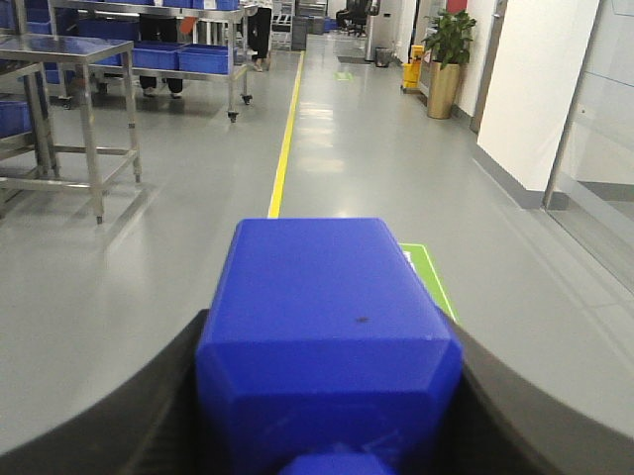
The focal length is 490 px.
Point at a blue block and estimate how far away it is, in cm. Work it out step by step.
Position in the image: (329, 348)
Edges: (198, 348), (458, 342)
Apparent size = sqrt((458 - 198)^2 + (348 - 342)^2) = 260 px
Actual size: about 4.7 cm
Depth = focal length * actual size / apparent size = 490 * 4.7 / 260 = 8.9 cm
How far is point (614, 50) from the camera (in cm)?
232.3
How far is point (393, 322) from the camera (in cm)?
9.5
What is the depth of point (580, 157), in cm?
256.6
